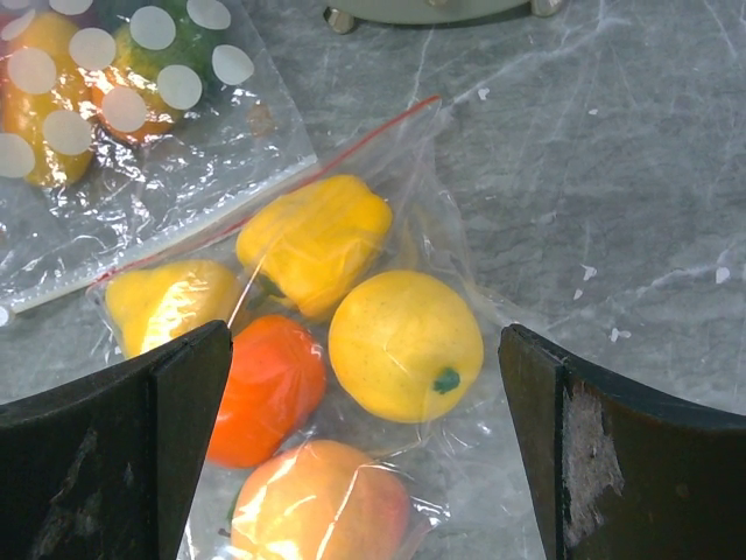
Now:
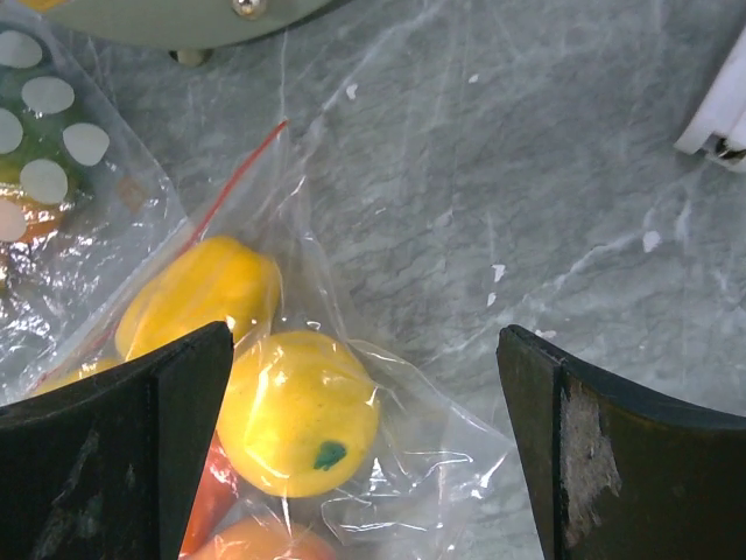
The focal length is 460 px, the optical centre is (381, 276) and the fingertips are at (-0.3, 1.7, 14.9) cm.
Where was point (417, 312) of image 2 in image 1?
[509, 291]
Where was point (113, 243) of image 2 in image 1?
[225, 162]
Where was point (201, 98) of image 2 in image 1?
[336, 62]
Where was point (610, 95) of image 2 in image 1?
[705, 153]
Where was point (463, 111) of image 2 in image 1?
[579, 135]
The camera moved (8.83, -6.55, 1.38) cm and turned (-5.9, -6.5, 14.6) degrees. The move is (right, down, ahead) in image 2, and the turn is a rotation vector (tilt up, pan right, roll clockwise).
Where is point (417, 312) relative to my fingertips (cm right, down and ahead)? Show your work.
In image 1: (509, 291)
Lens distortion: small
With the camera's turn undone = (509, 291) rotated by (5.9, 6.5, -14.6) degrees = (561, 203)
Parallax in x = 561 − 417 = 144 px
Pixels from centre = 561 − 381 = 180 px
Depth = (focal length × move right − pixels from centre × move ahead) ÷ parallax = (460 × 8.83 − 180 × 1.38) ÷ 144 = (4061.8 − 248.4) ÷ 144 = 3813.4 ÷ 144 = 26.5 cm
Right of the camera = (x − centre x) × depth ÷ focal length = (417 − 381) × 26.5 ÷ 460 = 2.1 cm
Down from the camera = (y − centre y) × depth ÷ focal length = (312 − 276) × 26.5 ÷ 460 = 2.1 cm
From the fingertips = (right, down, depth) − fingertips = (2.1, 2.1, 26.5) − (-0.3, 1.7, 14.9) = (2.4, 0.4, 11.6) cm
Between the fingers? no
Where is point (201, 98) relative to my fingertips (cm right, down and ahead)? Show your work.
In image 1: (336, 62)
Lens distortion: small
With the camera's turn undone = (336, 62) rotated by (5.9, 6.5, -14.6) degrees = (326, 17)
Parallax in x = 326 − 201 = 125 px
Pixels from centre = 326 − 381 = -55 px
Depth = (focal length × move right − pixels from centre × move ahead) ÷ parallax = (460 × 8.83 − (-55) × 1.38) ÷ 125 = (4061.8 − (-75.9)) ÷ 125 = 4137.7 ÷ 125 = 33.1 cm
Right of the camera ≈ -13.1 cm
Down from the camera ≈ -12.9 cm
From the fingertips = (right, down, depth) − fingertips = (-13.1, -12.9, 33.1) − (-0.3, 1.7, 14.9) = (-12.8, -14.6, 18.2) cm
Between the fingers? no
